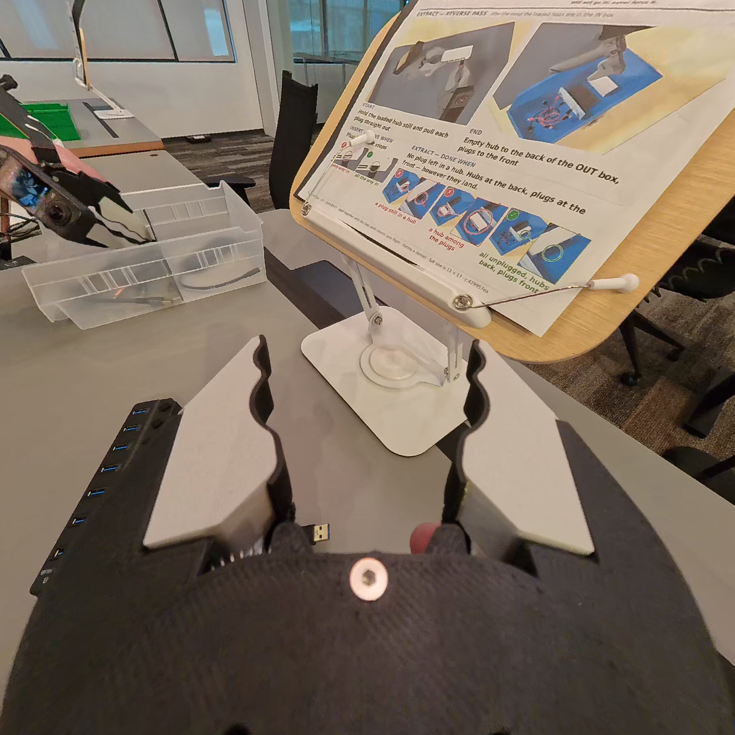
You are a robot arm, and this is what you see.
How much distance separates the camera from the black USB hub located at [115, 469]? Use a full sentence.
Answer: In this image, the depth of the black USB hub located at [115, 469] is roughly 0.266 m.
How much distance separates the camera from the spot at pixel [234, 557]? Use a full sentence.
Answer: In this image, the depth of the spot at pixel [234, 557] is roughly 0.065 m.
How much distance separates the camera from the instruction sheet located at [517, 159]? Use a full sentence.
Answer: In this image, the depth of the instruction sheet located at [517, 159] is roughly 0.215 m.
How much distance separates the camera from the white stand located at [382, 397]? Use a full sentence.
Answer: In this image, the depth of the white stand located at [382, 397] is roughly 0.366 m.
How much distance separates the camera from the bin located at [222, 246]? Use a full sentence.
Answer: In this image, the depth of the bin located at [222, 246] is roughly 0.448 m.
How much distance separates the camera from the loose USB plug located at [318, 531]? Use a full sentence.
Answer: In this image, the depth of the loose USB plug located at [318, 531] is roughly 0.253 m.
